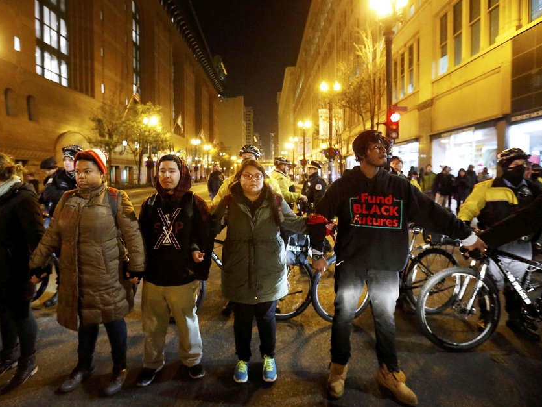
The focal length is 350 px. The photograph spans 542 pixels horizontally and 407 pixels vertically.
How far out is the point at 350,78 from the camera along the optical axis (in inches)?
1006

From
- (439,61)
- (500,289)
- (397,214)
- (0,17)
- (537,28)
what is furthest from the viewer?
(0,17)

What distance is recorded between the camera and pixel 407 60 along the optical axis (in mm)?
24285

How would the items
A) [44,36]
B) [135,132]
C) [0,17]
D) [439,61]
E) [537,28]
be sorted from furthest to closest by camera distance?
[135,132], [44,36], [0,17], [439,61], [537,28]

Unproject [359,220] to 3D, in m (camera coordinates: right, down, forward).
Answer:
(0.75, 0.14, 3.02)

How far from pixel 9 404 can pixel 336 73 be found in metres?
42.4

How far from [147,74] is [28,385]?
207ft

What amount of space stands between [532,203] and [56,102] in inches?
1514

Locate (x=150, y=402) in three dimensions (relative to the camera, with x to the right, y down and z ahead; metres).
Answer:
(-0.99, 1.63, 2.88)

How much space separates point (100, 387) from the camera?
3.09 metres

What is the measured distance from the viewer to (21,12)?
2856 cm

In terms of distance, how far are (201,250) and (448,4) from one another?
69.6 ft

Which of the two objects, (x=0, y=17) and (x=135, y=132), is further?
(x=135, y=132)

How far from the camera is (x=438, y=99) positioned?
783 inches

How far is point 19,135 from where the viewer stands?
28.3 metres

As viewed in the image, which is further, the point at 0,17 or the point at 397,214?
the point at 0,17

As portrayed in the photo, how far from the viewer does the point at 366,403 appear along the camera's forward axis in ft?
9.47

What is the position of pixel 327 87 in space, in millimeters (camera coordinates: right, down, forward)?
(3500, -7262, 22232)

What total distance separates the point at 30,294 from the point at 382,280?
3235 millimetres

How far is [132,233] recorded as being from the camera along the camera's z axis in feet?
9.65

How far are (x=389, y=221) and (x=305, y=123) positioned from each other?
40521 millimetres

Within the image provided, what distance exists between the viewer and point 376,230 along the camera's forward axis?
9.76 feet

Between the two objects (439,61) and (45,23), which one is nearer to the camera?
(439,61)
